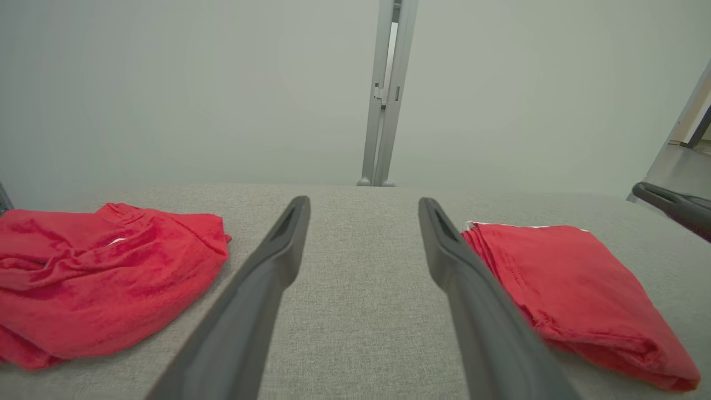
(1) Give the depth of the spot at column 314, row 124 relative to the camera. Round it.
Solution: 70 centimeters
(2) How far back from the lens is the spot at column 564, row 202? Round it.
Solution: 49 centimeters
(3) Quick one: depth of the spot at column 464, row 119? Round it.
Solution: 73 centimeters
